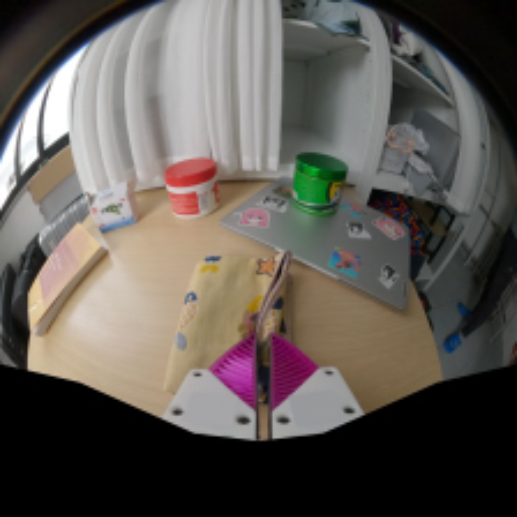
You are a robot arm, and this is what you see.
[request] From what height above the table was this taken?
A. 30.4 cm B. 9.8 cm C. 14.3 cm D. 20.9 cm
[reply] D.
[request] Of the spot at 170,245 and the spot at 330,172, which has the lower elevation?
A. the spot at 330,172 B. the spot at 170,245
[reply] B.
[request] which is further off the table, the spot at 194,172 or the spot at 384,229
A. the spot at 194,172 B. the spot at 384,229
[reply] A.
